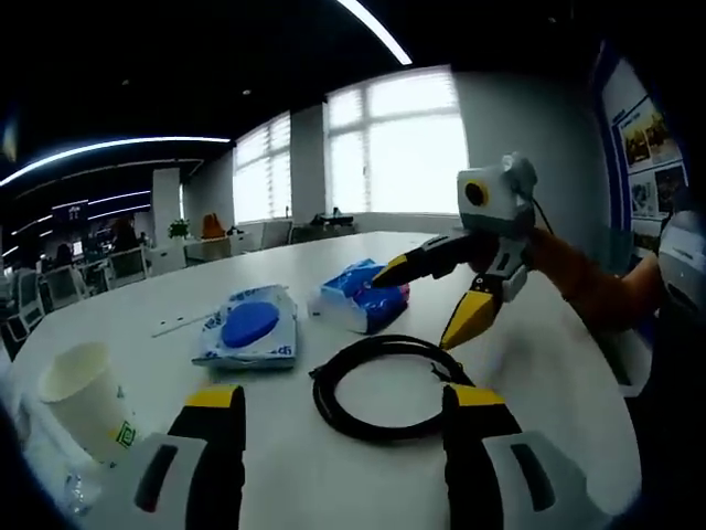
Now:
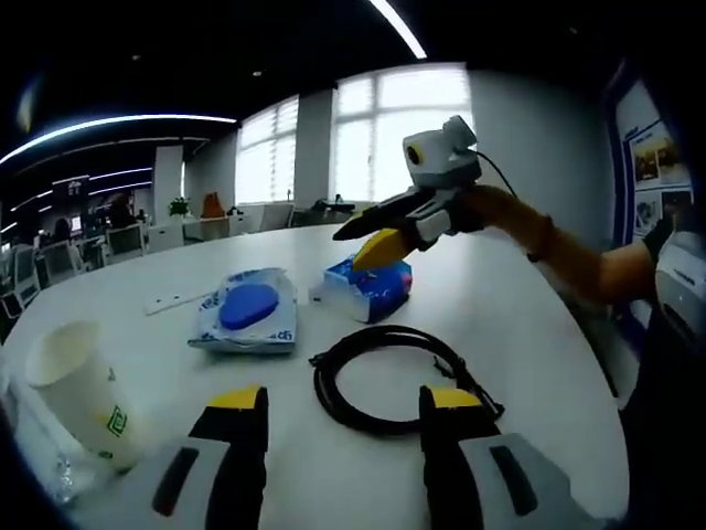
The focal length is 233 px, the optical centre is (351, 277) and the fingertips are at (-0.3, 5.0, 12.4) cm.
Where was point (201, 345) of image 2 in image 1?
[205, 364]
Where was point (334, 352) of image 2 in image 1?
[333, 364]
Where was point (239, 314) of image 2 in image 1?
[241, 332]
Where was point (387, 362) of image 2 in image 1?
[386, 371]
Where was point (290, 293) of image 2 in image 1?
[290, 309]
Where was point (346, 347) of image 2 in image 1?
[345, 358]
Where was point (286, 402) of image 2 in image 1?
[288, 415]
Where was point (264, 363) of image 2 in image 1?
[266, 378]
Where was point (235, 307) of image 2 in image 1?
[237, 325]
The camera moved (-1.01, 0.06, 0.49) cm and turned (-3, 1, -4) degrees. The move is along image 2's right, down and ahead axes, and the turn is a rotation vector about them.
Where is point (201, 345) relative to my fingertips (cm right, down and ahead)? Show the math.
Same point in image 1: (205, 364)
Lens distortion: too large to triangulate
Depth by eye ≈ 17.9 cm
Right of the camera ≈ -14.1 cm
Down from the camera ≈ 6.4 cm
Offset = (right, down, depth) - fingertips = (-14.1, 6.4, 17.9) - (-0.3, 5.0, 12.4) = (-13.8, 1.4, 5.5) cm
Between the fingers? no
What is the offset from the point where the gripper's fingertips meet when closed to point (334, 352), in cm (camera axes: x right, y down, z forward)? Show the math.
Same point in image 1: (333, 364)
Lens distortion: too large to triangulate
Depth by eye ≈ 20.1 cm
Right of the camera ≈ -1.5 cm
Down from the camera ≈ 6.7 cm
Offset = (right, down, depth) - fingertips = (-1.5, 6.7, 20.1) - (-0.3, 5.0, 12.4) = (-1.2, 1.7, 7.7) cm
Between the fingers? no
